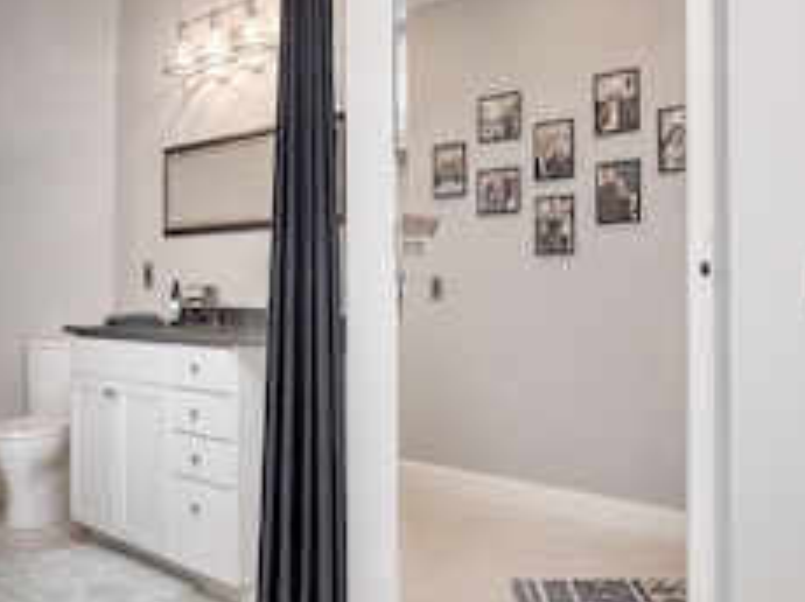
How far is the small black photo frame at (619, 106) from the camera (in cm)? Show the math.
Opposite edges: (616, 68), (616, 135)
Physical size: about 30.0 cm
Apparent size = 135 - 68 = 67 px
Focal length: about 880 px
Distance from the camera = focal length * physical size / apparent size = 880 * 30.0 / 67 = 394.0 cm
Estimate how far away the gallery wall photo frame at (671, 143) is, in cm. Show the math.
Opposite edges: (671, 105), (671, 174)
Physical size: about 29.9 cm
Apparent size = 174 - 105 = 69 px
Distance from the camera = focal length * physical size / apparent size = 880 * 29.9 / 69 = 381.3 cm
